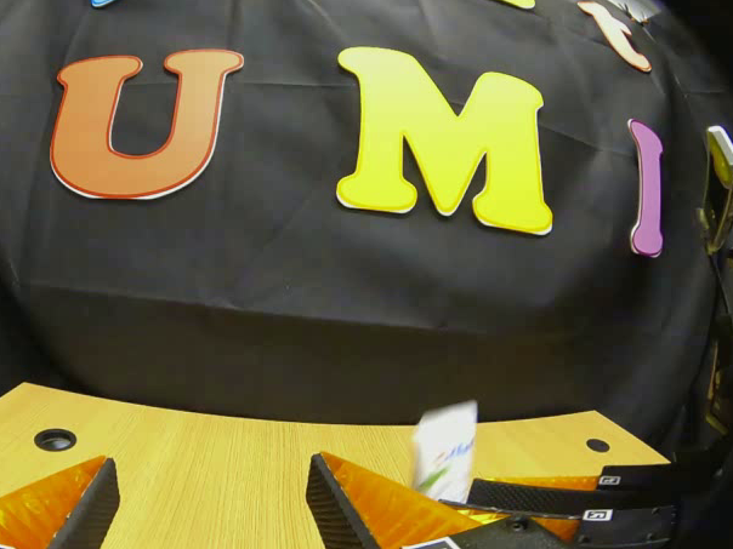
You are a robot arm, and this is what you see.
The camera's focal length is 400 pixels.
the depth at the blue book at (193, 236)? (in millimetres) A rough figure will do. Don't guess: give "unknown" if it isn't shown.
unknown

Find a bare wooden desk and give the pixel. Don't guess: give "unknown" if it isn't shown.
(199, 468)

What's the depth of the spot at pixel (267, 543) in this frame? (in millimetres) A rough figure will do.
240 mm

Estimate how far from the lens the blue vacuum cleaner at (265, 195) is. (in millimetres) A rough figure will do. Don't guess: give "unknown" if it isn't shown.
unknown

